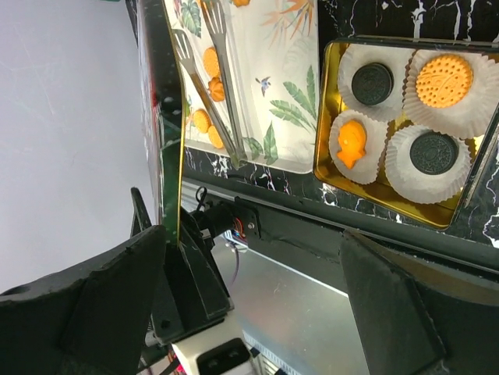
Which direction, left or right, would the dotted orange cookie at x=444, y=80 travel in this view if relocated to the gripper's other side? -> left
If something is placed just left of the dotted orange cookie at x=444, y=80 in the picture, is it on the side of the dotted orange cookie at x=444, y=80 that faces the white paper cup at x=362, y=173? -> yes
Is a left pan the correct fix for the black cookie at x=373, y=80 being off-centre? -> no
